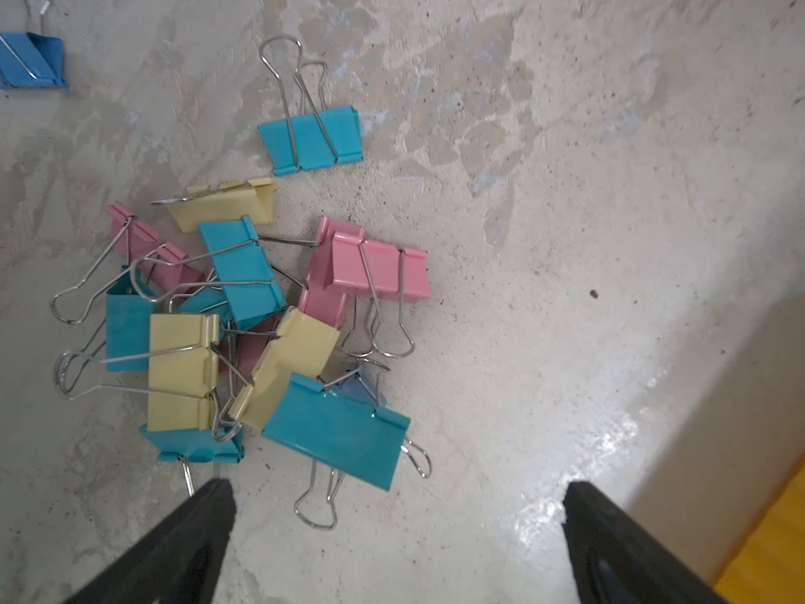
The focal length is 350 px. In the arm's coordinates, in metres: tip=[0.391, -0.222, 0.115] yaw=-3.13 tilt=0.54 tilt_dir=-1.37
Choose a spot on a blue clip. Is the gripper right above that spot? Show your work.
Blue clip: pixel (13, 59)
Spot straight below the gripper: (422, 412)
Error right in the picture: about -0.229 m
Error up in the picture: about 0.187 m
Picture right, in the arm's axes = (cos(yaw), sin(yaw)) = (cos(-3.13), sin(-3.13)) = (-1.000, -0.012)
Picture up, in the arm's axes = (-sin(yaw), cos(yaw)) = (0.012, -1.000)
Move = error right * picture right + error up * picture up = -0.229 * (-1.000, -0.012) + 0.187 * (0.012, -1.000) = (0.231, -0.184) m
Goal = tip + move = (0.391, -0.222) + (0.231, -0.184) = (0.622, -0.406) m
Distance to move = sqrt(0.231^2 + (-0.184)^2) = 0.295 m
Lined up (within 0.02 m)? 0.295 >= 0.02, so no
